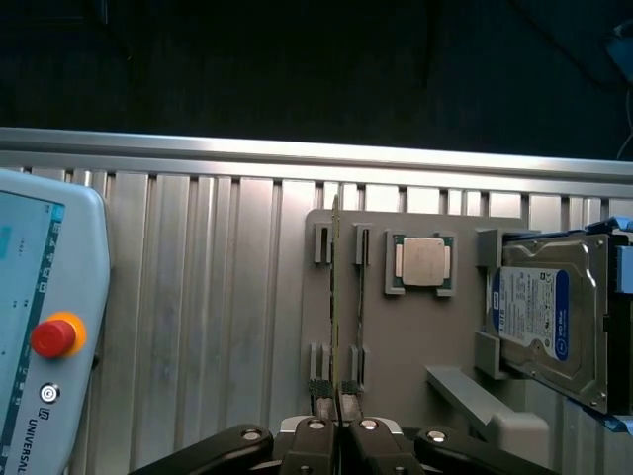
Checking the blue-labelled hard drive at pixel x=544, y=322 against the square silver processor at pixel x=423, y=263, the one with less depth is the blue-labelled hard drive.
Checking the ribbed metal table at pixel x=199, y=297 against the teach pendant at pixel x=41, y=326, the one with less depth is the teach pendant.
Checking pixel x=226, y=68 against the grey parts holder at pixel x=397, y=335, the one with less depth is the grey parts holder at pixel x=397, y=335.
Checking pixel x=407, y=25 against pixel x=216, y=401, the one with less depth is pixel x=216, y=401.
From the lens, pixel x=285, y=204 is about 370 mm away.
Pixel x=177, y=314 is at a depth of 362 mm.
